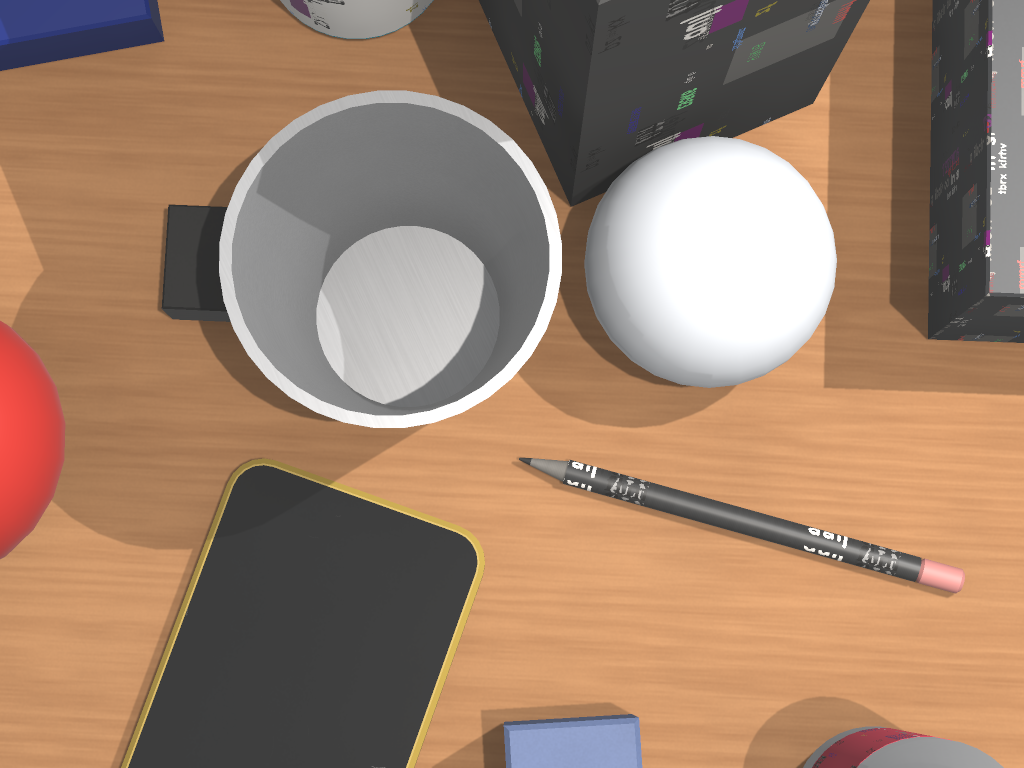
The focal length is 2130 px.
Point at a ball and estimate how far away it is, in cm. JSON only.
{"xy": [710, 261], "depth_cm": 53.4}
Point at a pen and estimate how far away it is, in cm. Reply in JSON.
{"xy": [752, 523], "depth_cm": 58.5}
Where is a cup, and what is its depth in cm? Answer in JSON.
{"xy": [390, 259], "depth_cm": 59.7}
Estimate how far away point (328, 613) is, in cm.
58.0
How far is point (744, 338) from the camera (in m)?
0.542
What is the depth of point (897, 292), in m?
0.600
